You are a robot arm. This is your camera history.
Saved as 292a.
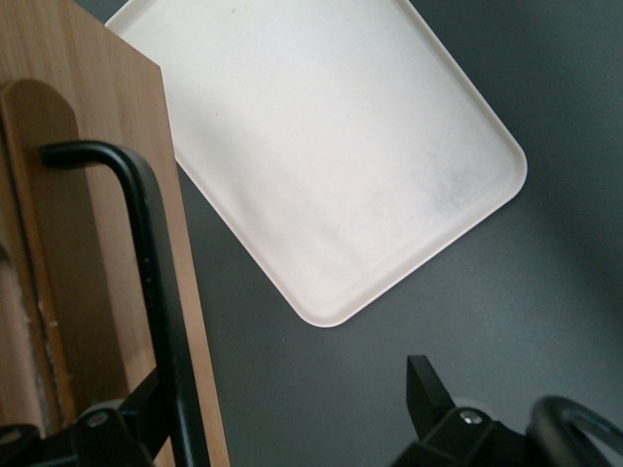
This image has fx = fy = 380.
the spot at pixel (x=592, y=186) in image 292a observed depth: 35 centimeters.
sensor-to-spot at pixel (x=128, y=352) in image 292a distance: 15 centimeters.
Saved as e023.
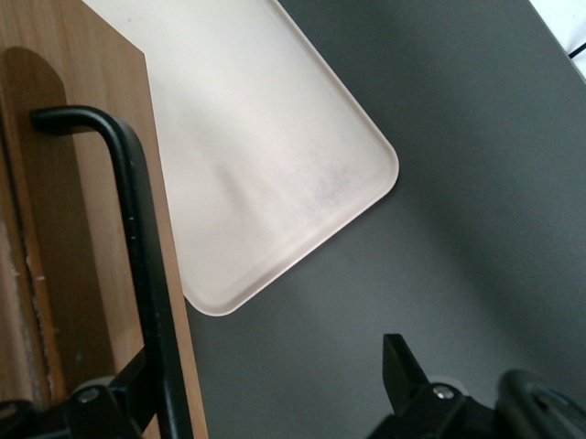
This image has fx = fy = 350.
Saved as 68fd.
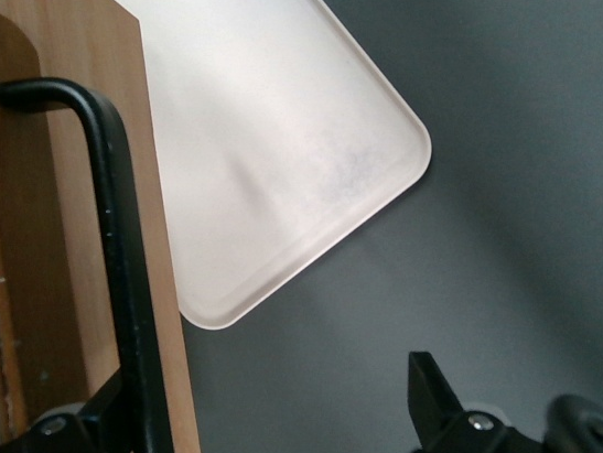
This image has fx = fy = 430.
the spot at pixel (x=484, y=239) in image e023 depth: 36 centimeters.
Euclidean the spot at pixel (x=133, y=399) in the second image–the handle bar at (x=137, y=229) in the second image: 5 centimeters.
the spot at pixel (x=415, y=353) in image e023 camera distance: 38 centimeters.
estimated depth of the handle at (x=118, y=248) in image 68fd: 11 centimeters.
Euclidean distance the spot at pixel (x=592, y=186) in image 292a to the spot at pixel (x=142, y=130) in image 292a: 39 centimeters.
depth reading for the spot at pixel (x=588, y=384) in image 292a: 38 centimeters.
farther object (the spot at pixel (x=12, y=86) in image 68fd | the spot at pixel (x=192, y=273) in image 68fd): The spot at pixel (x=192, y=273) in image 68fd.
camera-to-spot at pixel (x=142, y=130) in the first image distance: 19 centimeters.
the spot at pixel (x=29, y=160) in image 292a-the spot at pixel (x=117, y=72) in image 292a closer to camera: The spot at pixel (x=29, y=160) in image 292a.
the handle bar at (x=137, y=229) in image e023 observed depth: 11 centimeters.
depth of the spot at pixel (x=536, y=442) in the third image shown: 10 centimeters.
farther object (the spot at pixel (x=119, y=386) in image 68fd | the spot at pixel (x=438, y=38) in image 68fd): The spot at pixel (x=438, y=38) in image 68fd.
